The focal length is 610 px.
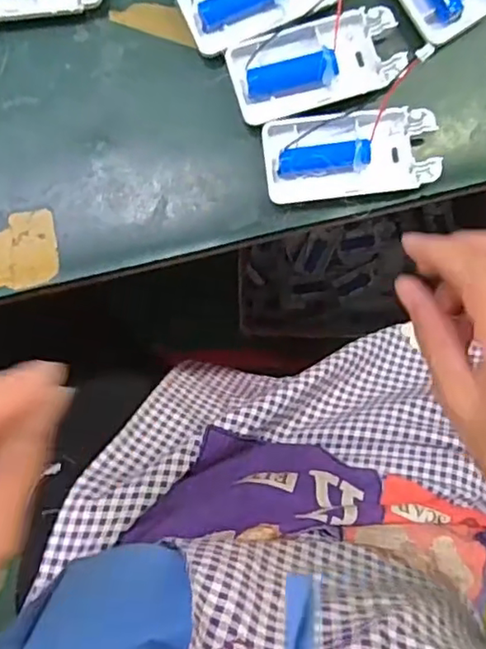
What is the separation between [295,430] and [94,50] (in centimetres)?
35.3

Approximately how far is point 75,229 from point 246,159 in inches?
4.04

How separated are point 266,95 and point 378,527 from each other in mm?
307

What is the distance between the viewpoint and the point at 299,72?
0.329 m

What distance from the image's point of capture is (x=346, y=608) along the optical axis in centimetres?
31.3

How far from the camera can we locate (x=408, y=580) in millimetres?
377

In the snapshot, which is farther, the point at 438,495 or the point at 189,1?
the point at 438,495

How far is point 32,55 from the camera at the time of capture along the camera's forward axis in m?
0.337

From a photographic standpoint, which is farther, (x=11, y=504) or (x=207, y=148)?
(x=207, y=148)

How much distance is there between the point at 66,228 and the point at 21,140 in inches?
2.17

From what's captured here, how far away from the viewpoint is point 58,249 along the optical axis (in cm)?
33.7

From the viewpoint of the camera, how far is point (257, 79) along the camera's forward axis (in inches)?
12.98

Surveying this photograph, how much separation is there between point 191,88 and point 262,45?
0.046 m

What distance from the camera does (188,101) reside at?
13.38 inches

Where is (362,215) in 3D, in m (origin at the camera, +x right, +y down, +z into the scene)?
(0.067, -0.061, 0.336)

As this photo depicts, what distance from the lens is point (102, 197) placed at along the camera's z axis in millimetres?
334

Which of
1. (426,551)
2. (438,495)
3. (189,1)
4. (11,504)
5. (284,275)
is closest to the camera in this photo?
(11,504)

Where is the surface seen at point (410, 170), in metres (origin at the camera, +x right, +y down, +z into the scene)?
(0.093, -0.086, 0.334)

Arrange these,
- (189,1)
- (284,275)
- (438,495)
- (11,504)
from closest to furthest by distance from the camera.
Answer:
(11,504) < (189,1) < (438,495) < (284,275)

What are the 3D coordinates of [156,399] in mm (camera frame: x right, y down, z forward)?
(-77, 67, 545)

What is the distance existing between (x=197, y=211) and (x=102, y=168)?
57 mm

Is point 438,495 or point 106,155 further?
point 438,495

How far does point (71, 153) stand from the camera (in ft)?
1.104
